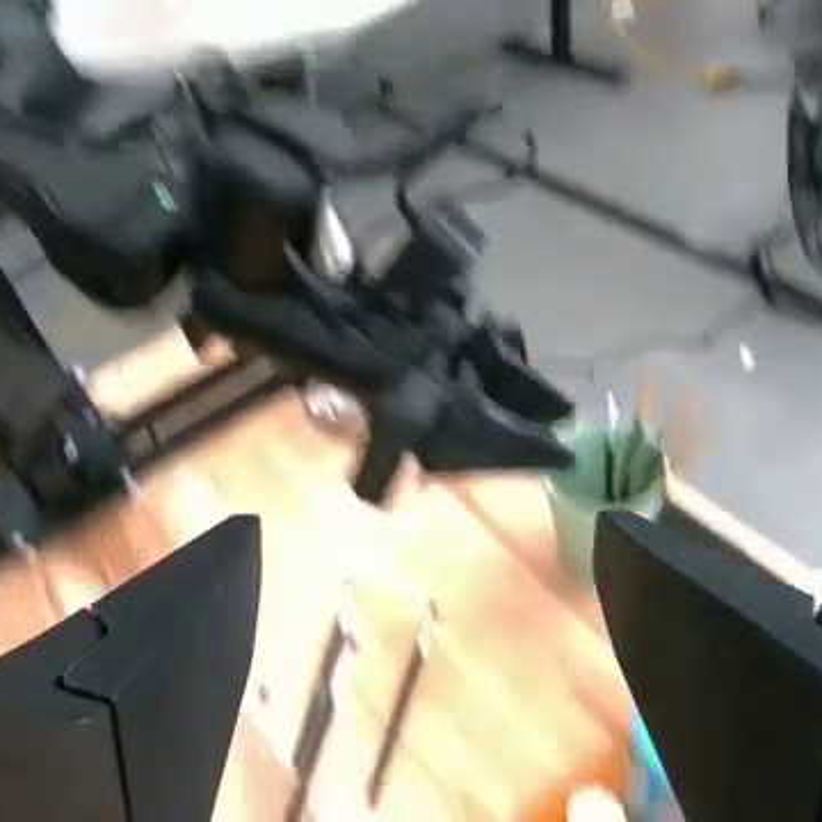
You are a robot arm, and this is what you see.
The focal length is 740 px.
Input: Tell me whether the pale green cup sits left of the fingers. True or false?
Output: false
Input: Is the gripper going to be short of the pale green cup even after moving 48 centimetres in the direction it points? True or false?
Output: false
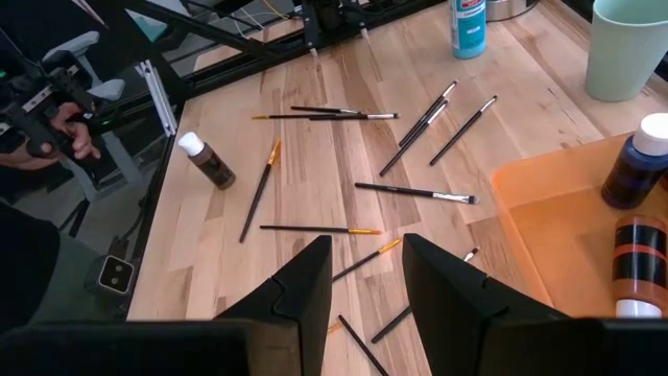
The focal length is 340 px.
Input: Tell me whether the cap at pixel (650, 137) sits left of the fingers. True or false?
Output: false
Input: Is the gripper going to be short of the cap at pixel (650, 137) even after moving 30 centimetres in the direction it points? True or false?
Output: false
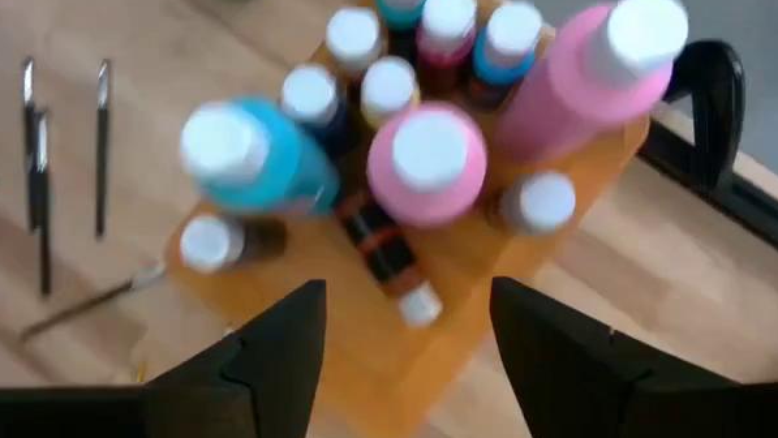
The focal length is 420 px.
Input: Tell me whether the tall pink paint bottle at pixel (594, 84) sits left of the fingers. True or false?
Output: false
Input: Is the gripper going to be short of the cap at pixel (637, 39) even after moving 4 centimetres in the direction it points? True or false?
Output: true
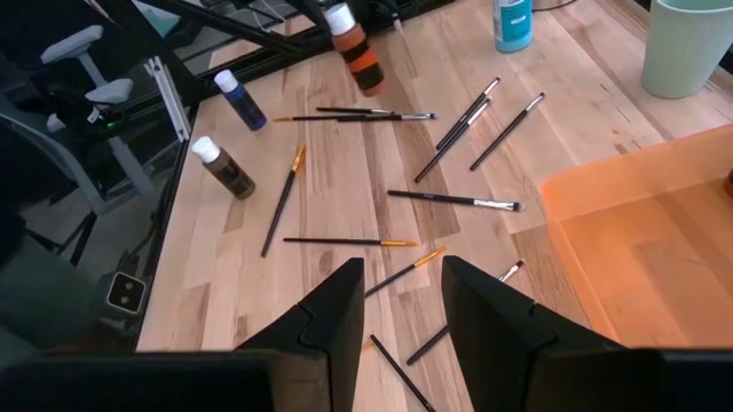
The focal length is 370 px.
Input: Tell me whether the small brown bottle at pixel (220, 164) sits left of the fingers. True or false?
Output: true
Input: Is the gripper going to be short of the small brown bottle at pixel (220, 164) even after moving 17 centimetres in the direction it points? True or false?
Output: true
